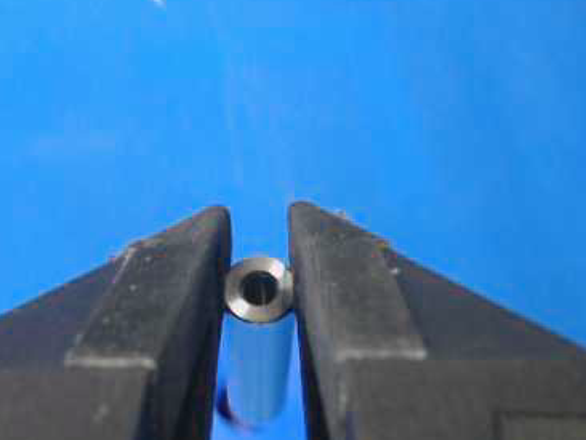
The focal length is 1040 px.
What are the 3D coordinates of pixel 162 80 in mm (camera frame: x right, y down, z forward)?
(-43, -46, 339)

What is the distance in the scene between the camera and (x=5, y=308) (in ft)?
0.96

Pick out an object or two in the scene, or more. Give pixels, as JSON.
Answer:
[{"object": "shaft", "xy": [261, 327]}]

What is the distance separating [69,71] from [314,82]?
0.264 feet

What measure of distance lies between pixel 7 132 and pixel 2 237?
39mm

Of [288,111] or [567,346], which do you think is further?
[288,111]

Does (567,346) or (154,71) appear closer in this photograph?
(567,346)

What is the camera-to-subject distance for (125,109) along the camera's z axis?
332 mm

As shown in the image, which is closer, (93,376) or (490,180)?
(93,376)

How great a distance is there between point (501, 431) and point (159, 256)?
5.6cm

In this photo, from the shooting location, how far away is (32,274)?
0.983 feet

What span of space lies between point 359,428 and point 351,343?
15mm

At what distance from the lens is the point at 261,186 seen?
12.57 inches

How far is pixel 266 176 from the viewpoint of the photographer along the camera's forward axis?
1.055 ft

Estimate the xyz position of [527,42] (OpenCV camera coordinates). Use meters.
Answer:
(0.080, -0.061, 0.356)

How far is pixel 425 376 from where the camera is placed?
0.09 meters

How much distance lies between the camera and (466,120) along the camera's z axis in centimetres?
33.7

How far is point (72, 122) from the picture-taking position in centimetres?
32.8
